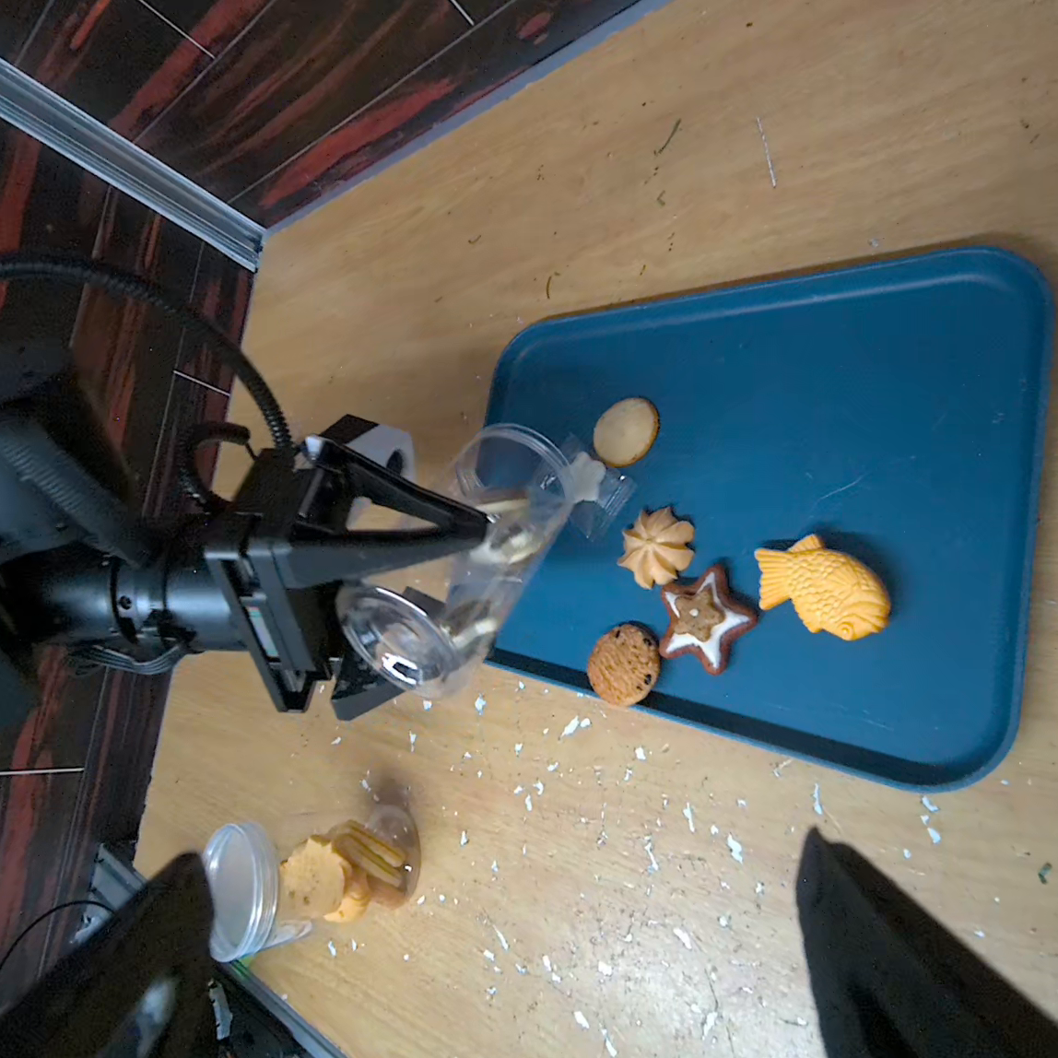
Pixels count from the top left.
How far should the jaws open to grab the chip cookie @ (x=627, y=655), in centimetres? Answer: About 3.6cm
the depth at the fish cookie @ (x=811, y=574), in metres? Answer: About 0.282m
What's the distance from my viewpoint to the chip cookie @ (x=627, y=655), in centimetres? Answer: About 33.4cm
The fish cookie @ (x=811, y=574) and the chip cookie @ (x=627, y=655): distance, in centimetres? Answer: About 10.0cm
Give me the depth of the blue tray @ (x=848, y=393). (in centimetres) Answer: About 30.2cm
